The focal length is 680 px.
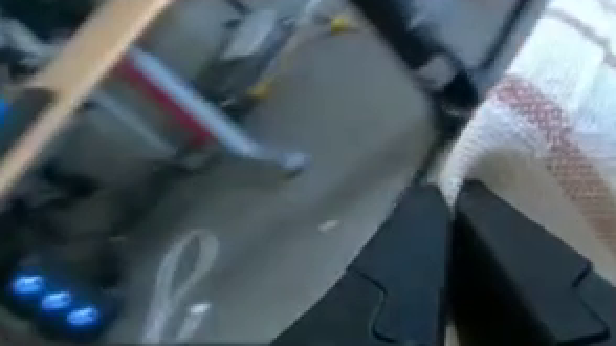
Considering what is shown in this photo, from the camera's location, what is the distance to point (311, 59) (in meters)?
3.198

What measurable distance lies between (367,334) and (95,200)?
13.098ft

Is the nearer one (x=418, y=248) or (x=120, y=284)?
(x=418, y=248)

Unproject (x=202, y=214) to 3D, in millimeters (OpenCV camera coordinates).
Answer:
(-441, 171, 3004)

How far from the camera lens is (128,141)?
3.829 metres

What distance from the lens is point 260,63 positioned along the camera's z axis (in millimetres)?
3421

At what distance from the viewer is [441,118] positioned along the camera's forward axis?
217.3cm

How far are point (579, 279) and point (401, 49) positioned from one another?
6.321ft

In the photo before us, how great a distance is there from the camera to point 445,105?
6.806ft

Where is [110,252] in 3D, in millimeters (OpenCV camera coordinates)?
(-928, 368, 3405)

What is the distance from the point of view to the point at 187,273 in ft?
9.102

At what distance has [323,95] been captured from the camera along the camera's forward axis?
2.901 meters

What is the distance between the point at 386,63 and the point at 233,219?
2.847 feet

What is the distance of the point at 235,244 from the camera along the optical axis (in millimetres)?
2652

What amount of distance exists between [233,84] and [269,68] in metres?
0.196

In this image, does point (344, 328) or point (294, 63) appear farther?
point (294, 63)

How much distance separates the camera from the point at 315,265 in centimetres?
221.4

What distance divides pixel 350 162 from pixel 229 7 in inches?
77.80

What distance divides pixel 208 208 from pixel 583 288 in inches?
116.23

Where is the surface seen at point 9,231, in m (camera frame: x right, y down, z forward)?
(-1.183, 0.225, 2.892)

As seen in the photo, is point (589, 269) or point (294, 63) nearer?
point (589, 269)
